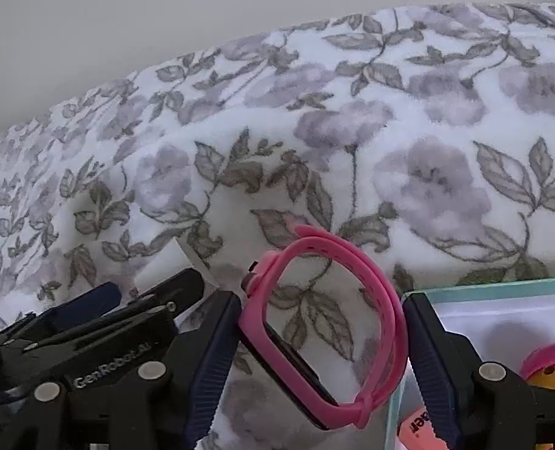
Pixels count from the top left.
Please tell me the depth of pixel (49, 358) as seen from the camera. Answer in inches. 4.5
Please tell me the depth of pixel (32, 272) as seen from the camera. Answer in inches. 13.0
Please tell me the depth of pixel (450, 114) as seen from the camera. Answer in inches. 8.8
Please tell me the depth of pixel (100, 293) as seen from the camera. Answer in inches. 9.2
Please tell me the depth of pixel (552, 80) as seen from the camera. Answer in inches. 8.0
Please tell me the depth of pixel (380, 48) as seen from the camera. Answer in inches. 11.1
